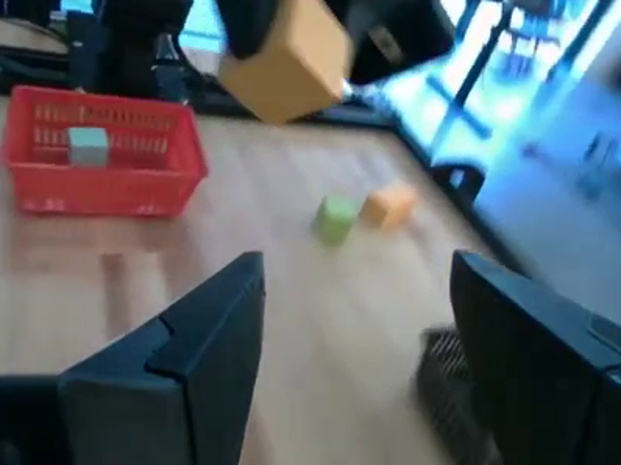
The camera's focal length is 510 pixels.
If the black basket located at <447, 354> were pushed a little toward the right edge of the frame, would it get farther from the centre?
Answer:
yes
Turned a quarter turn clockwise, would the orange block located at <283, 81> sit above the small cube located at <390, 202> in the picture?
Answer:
yes
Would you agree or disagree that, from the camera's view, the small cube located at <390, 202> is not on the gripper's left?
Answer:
agree
